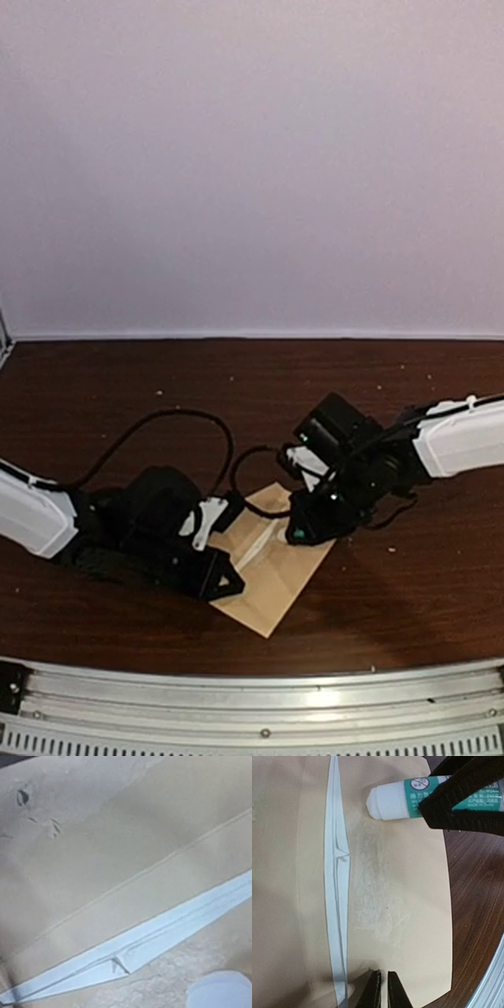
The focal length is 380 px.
Input: Does the point at (233, 930) fall at a range of less than 200 mm from the camera?
Output: Yes.
Input: Does the letter at (191, 919) fall at a range of less than 160 mm from the camera?
Output: Yes.
Input: Does the point at (92, 903) fall at a range of less than 57 mm from the camera?
Output: No.
Input: Does the point at (251, 947) fall at a range of less than 50 mm from the camera?
Output: No.
Input: Does the point at (148, 819) fall at a range of less than 56 mm from the camera?
Output: No.
Input: Does the point at (164, 829) fall at a range of less than 230 mm from the camera?
Output: Yes.
Input: Can you tell how far the point at (185, 808) is from the camera? (in mm) Answer in a sentence.
Output: It's 112 mm away.
